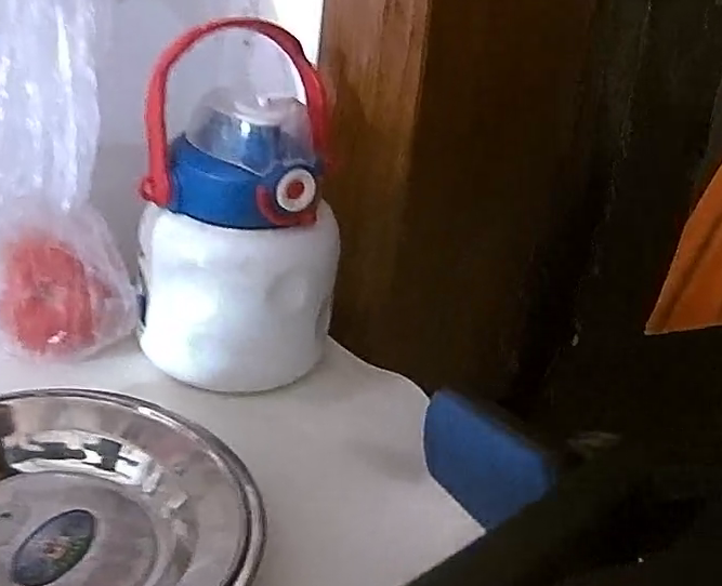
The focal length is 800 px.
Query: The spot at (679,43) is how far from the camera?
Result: 603 mm
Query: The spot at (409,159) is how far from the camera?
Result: 476 mm
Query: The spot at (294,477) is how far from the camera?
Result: 394 mm
